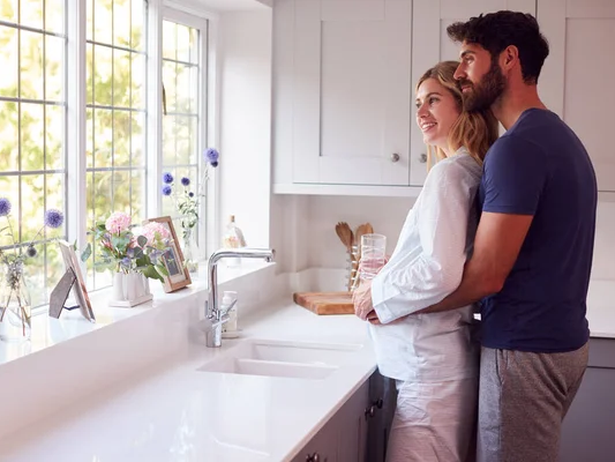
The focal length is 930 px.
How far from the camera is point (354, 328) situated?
11.4 ft

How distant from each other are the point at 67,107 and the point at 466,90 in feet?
4.09

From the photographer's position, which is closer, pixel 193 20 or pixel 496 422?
pixel 496 422

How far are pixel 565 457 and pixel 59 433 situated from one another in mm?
2177

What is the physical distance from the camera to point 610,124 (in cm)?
368

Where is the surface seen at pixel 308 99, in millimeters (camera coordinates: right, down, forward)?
(5, -552, 3904)

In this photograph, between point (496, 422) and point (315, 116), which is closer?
point (496, 422)

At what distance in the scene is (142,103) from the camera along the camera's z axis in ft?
11.2

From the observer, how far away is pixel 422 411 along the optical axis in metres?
2.49

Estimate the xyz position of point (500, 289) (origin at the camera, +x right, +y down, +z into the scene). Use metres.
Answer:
(0.48, 0.15, 2.32)

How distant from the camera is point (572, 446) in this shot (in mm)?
3577

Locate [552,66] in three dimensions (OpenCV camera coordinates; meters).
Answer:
(0.97, -0.65, 3.69)

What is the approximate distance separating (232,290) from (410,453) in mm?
1226

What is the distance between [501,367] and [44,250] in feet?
4.56

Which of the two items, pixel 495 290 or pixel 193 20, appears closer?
pixel 495 290

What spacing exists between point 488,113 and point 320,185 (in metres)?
1.49

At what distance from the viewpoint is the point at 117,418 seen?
225cm

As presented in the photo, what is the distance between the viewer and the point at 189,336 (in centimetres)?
308

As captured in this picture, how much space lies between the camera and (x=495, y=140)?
2.50 meters

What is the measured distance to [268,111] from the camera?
12.9 feet

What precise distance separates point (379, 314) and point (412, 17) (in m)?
1.68
